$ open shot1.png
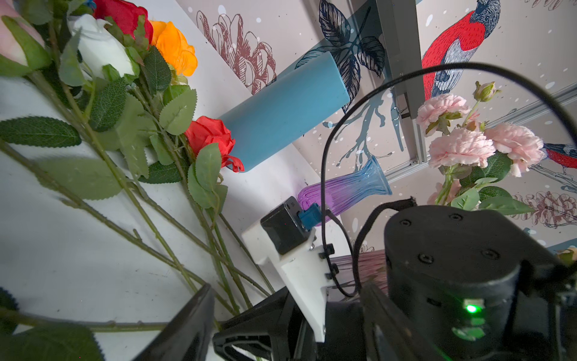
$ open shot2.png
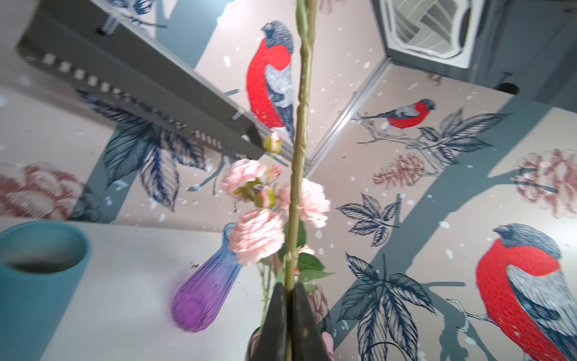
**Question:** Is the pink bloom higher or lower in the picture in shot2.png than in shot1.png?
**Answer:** lower

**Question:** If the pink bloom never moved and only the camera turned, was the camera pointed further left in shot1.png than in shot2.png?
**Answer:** yes

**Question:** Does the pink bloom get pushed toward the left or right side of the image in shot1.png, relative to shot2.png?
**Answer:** right

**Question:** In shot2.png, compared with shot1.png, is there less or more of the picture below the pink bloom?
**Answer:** less

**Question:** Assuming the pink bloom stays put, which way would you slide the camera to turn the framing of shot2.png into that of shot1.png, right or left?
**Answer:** left

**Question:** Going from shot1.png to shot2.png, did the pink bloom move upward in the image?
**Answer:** no

